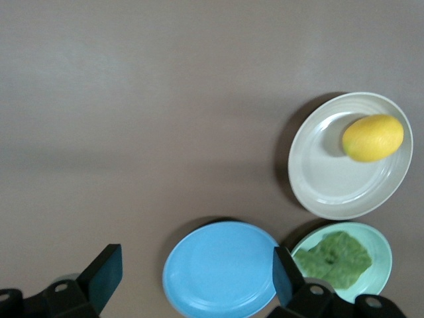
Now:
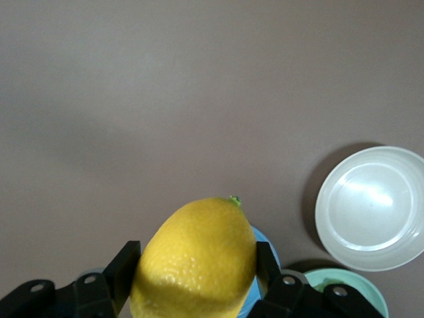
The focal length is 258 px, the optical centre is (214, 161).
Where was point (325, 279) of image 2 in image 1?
[324, 235]
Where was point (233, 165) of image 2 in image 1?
[197, 169]
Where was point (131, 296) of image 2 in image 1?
on the gripper
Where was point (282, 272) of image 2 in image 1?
on the gripper
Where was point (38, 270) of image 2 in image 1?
out of view
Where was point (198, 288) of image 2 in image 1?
out of view
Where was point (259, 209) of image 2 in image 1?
[239, 200]
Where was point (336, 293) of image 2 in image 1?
on the gripper
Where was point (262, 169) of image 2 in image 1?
[226, 163]
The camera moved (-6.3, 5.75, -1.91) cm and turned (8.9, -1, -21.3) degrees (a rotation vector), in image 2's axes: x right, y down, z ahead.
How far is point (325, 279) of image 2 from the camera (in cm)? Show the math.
Same point in image 1: (324, 235)
Lens distortion: small
Without the rotation = (324, 235) rotated by (-8.9, 1, 21.3) degrees = (292, 320)
Disparity in y = 320 - 279 = 41 px
Pixels from centre = 320 - 161 = 159 px
Depth = (focal length · move down - pixels from centre · move ahead) / disparity = (258 · 5.75 - 159 · (-1.91)) / 41 = (1483.5 - (-303.69)) / 41 = 1787.19 / 41 = 43.6 cm
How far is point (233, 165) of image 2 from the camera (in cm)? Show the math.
Same point in image 1: (197, 169)
Lens distortion: small
Without the rotation = (197, 169) rotated by (-8.9, 1, 21.3) degrees = (192, 203)
Disparity in x = 192 - 233 = -41 px
Pixels from centre = 192 - 214 = -22 px
Depth = (focal length · move right - pixels from centre · move ahead) / disparity = (258 · (-6.3) - (-22) · (-1.91)) / (-41) = (-1625.4 - 42.02) / (-41) = -1667.42 / (-41) = 40.7 cm
